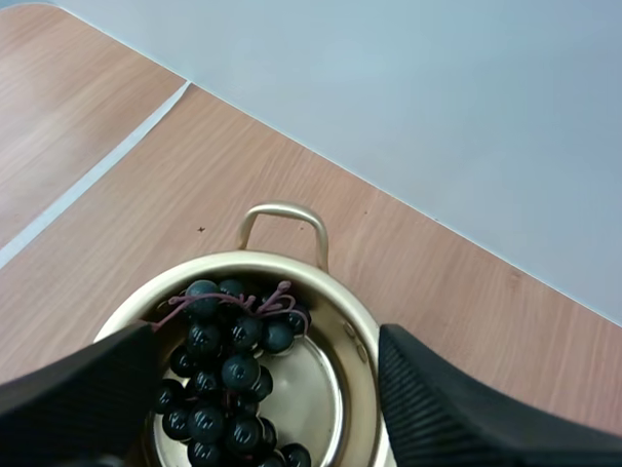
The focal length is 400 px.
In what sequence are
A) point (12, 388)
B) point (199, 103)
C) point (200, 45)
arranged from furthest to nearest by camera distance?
1. point (199, 103)
2. point (200, 45)
3. point (12, 388)

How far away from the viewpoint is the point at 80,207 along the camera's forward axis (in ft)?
1.047

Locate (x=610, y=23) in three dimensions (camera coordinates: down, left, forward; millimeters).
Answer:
(-88, -125, 164)

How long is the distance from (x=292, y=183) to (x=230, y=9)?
137mm

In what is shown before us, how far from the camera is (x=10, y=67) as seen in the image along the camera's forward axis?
1.240 feet

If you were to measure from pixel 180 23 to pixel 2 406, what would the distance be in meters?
0.334

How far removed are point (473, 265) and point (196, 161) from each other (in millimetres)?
249

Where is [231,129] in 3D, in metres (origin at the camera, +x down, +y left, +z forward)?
(-0.095, 0.073, 0.363)

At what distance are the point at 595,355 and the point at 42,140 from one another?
48.2 centimetres

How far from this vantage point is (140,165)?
1.115ft

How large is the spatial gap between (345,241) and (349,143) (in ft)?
0.262

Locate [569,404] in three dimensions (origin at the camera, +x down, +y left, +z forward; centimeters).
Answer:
(12.1, -18.3, 27.7)

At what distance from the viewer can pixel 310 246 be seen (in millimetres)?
318

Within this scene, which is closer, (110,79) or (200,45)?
(200,45)

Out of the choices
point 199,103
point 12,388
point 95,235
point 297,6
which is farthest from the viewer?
point 199,103

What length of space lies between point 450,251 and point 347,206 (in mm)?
92

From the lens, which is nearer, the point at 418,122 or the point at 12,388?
the point at 12,388

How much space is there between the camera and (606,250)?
0.257m

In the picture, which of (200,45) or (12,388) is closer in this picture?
(12,388)

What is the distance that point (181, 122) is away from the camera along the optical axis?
1.191 feet

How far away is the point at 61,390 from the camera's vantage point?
7.4cm

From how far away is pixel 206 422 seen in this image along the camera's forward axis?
0.191m

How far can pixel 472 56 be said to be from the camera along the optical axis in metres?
0.208
